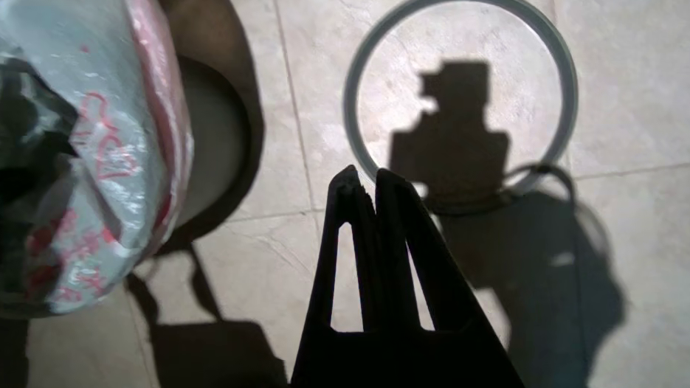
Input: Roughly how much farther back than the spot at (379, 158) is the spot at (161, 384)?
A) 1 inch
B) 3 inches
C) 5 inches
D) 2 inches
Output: C)
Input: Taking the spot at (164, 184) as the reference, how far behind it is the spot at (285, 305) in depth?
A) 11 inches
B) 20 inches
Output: A)
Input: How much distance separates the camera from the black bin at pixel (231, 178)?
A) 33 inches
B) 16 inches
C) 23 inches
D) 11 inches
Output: C)
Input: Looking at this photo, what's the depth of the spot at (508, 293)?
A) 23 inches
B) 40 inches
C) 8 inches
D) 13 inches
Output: A)
